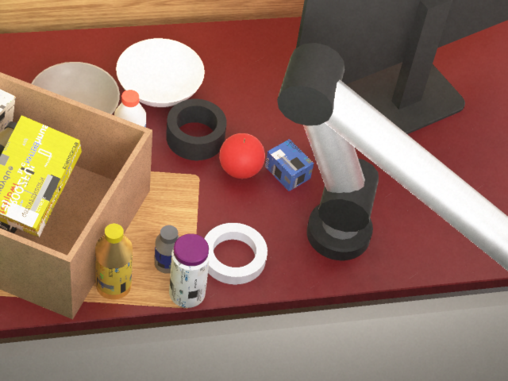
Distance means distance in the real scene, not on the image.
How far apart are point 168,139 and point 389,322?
2.696 ft

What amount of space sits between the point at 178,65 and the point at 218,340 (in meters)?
0.970

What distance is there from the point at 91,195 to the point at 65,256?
0.299 meters

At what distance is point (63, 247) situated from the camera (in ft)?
6.700

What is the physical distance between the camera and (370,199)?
1992 mm

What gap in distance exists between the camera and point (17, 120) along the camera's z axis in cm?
211.9

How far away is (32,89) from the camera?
6.673 feet

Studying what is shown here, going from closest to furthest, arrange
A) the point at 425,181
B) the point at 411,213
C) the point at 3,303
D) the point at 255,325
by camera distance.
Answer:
the point at 255,325 < the point at 425,181 < the point at 3,303 < the point at 411,213

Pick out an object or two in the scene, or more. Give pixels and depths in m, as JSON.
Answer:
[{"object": "box", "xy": [34, 174], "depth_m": 1.926}]

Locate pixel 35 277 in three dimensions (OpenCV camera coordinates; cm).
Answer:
(-35.3, 14.0, 190.4)

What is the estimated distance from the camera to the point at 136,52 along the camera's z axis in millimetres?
2292

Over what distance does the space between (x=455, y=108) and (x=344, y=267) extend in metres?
0.453

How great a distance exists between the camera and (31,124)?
1950 mm

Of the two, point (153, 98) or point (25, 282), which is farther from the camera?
point (153, 98)

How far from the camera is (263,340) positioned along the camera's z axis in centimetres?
146.8

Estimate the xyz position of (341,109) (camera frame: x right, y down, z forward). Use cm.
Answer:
(13.4, -12.5, 180.9)

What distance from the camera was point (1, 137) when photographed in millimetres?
1990

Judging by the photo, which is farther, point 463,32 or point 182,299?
point 463,32
